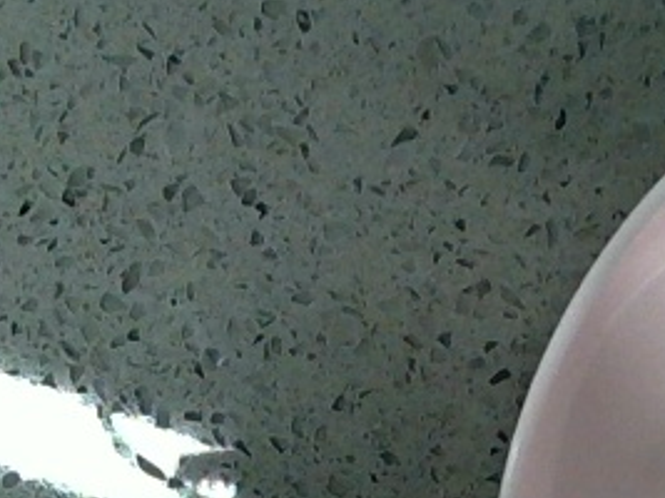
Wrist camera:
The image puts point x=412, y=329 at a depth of thirteen centimetres.
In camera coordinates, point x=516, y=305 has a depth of thirteen centimetres.
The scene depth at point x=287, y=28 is thirteen centimetres.
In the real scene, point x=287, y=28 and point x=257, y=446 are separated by five centimetres, point to point.
